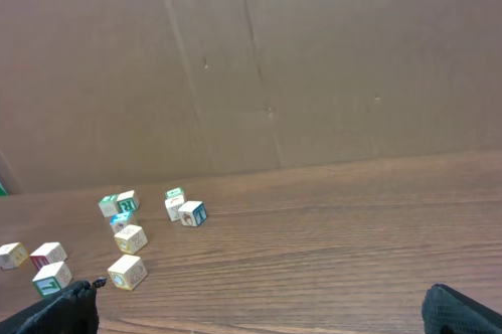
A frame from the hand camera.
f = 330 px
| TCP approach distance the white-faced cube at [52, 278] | 26 cm |
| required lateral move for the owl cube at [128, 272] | left |
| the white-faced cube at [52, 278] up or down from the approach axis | down |
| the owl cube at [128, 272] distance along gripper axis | 24 cm |
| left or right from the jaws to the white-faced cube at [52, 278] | left |
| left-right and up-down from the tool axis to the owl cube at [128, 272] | left by 17 cm / down by 20 cm |
